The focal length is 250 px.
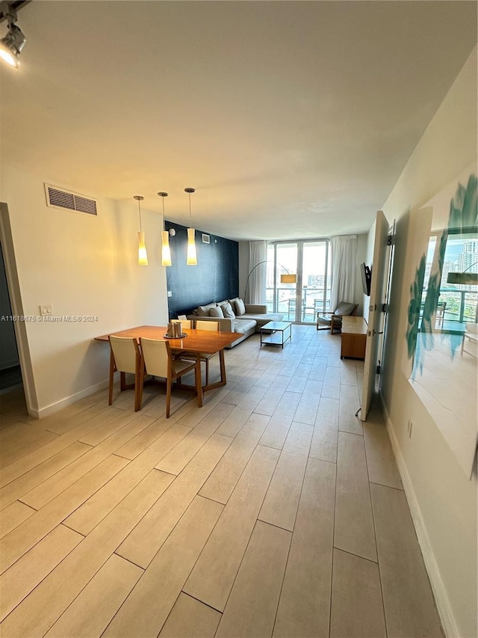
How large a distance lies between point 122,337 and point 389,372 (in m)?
2.93

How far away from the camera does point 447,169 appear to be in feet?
4.67

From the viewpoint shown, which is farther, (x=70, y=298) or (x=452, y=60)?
(x=70, y=298)

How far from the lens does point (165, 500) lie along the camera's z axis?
1.73 meters

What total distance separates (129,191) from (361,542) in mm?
3799

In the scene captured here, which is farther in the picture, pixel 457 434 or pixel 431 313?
pixel 431 313

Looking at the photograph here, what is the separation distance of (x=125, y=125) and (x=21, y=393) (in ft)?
11.3

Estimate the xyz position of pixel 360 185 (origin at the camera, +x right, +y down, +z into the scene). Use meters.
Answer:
(1.41, -1.54, 2.95)

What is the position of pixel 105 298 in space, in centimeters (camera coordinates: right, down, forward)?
(-176, -27, 337)

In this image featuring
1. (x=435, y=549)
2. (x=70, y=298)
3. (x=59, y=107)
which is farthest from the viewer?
(x=70, y=298)

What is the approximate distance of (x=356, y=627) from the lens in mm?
1091

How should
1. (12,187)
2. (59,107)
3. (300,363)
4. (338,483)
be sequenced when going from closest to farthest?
(59,107) < (338,483) < (12,187) < (300,363)

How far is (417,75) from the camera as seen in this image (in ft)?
4.20

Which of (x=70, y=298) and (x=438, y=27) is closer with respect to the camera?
(x=438, y=27)

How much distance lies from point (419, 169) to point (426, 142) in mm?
212

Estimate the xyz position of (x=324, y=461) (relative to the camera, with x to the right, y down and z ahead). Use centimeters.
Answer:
(69, 116, 206)

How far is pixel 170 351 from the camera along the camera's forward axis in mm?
2701

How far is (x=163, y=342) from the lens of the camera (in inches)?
104

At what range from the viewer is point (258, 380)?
3.67 meters

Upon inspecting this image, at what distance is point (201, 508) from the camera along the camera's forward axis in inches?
65.5

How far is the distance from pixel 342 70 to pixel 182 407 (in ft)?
9.90

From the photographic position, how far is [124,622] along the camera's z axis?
3.67ft

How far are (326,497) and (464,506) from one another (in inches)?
35.3
